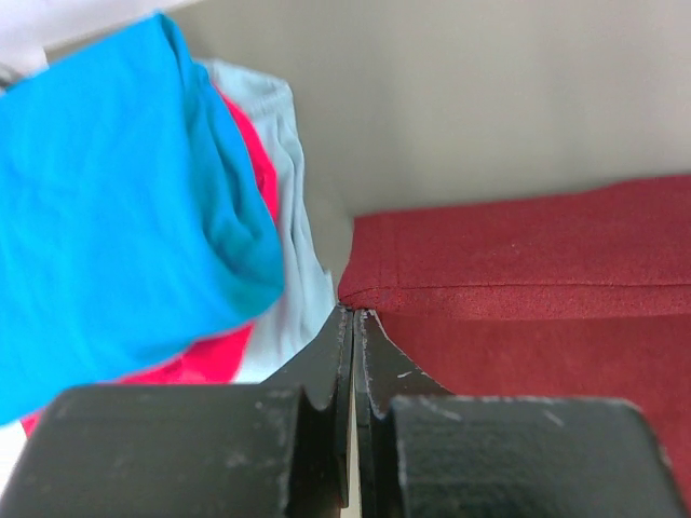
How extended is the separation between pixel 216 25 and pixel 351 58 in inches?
3.85

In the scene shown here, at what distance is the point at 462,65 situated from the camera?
0.868 ft

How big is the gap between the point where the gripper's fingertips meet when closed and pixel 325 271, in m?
0.11

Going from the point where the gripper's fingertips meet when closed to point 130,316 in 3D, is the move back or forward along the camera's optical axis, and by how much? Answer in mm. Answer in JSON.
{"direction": "forward", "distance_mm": 23}

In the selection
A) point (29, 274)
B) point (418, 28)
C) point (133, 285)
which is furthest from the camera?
point (418, 28)

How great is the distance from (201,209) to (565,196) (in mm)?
192

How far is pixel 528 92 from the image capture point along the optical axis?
26.0 centimetres

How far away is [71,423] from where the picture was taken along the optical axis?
0.03 metres

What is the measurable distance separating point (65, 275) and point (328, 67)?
19.7 centimetres

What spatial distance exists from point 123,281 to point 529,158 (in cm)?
23.5

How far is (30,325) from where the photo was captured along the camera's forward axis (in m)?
0.20

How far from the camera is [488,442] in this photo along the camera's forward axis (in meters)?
0.03

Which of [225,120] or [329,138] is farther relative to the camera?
[329,138]

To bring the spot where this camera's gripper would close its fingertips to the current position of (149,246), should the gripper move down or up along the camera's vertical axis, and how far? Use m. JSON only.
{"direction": "up", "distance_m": 0.025}

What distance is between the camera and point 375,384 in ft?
0.26

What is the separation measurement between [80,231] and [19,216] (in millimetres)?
47

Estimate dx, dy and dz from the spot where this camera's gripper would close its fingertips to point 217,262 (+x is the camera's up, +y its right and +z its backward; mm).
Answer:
(18, -55, -20)

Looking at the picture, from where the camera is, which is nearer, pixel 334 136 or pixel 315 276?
pixel 315 276

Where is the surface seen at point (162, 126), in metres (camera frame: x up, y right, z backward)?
(0.063, -0.089, -0.197)

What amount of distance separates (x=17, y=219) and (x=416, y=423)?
25.0 cm

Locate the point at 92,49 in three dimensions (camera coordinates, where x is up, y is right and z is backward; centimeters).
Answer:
(11.6, -14.2, -22.9)

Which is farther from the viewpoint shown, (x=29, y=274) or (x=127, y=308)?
(x=29, y=274)

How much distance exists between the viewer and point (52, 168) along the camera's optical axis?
21.1cm

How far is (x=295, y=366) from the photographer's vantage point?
90 millimetres

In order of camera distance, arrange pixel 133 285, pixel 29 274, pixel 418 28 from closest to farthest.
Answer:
pixel 133 285 < pixel 29 274 < pixel 418 28

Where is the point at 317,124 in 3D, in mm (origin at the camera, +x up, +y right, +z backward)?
(90, -22, -279)

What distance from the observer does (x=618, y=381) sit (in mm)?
247
